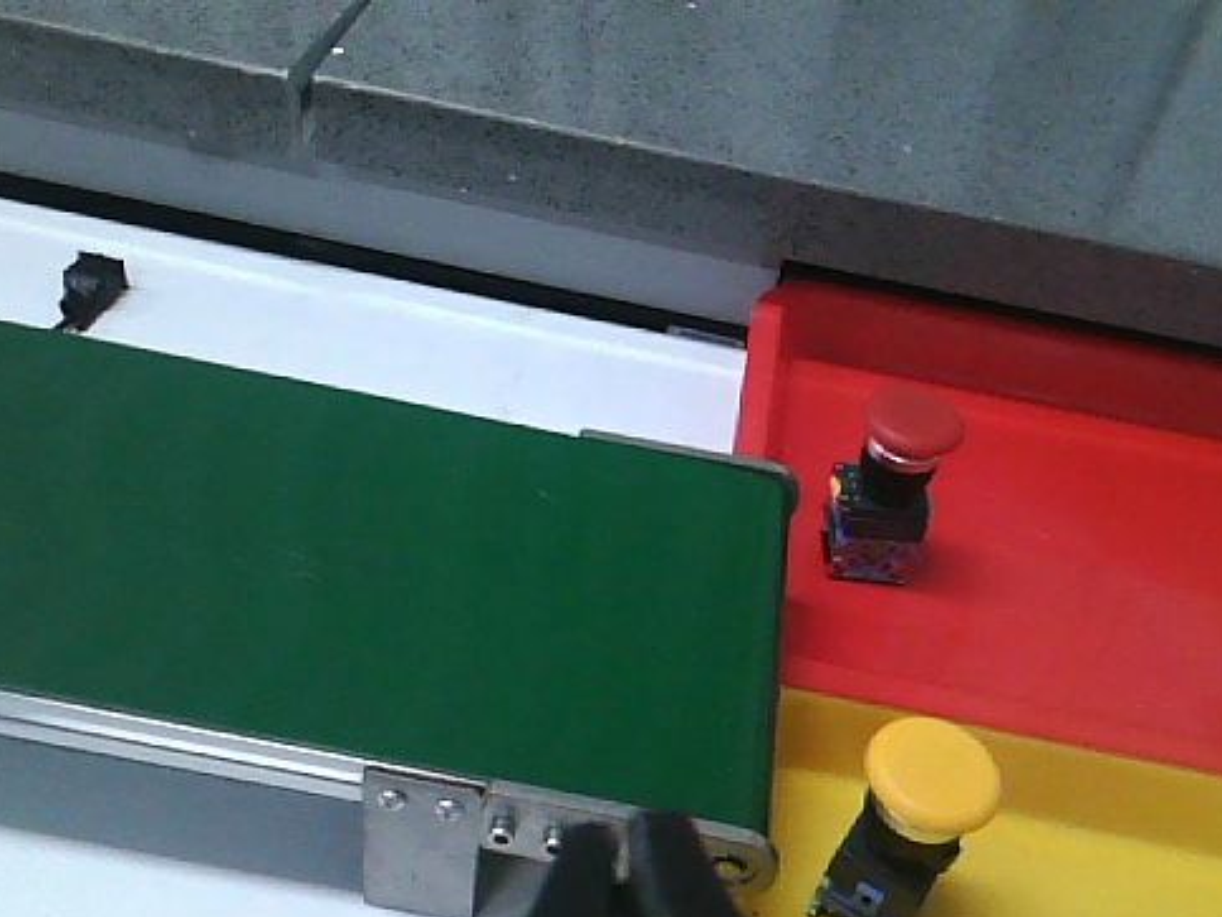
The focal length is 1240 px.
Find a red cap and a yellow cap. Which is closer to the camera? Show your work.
Red cap: pixel (915, 428), depth ~ 45.4 cm
Yellow cap: pixel (930, 771), depth ~ 34.4 cm
Compare the depths: 34.4 < 45.4
Closer to the camera: yellow cap
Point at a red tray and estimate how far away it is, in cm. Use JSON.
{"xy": [1182, 567], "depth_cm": 53.4}
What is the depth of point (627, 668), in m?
0.366
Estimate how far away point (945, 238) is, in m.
0.544
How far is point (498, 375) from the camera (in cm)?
57.4
